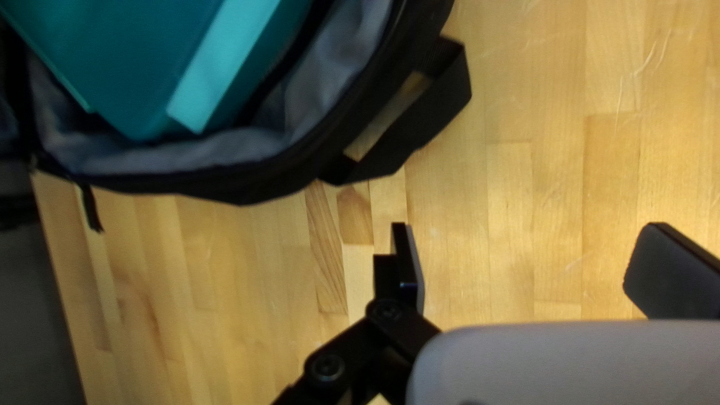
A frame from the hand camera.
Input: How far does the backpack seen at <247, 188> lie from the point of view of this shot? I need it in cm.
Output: The camera is 21 cm from the backpack seen at <247, 188>.
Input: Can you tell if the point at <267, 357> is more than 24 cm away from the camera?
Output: yes
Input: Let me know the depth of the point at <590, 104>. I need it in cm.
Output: The camera is 23 cm from the point at <590, 104>.
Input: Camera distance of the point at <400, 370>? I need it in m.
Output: Around 0.10 m.
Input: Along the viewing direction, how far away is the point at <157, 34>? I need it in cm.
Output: That's 22 cm.
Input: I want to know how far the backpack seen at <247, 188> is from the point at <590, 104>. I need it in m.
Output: My estimate is 0.20 m.
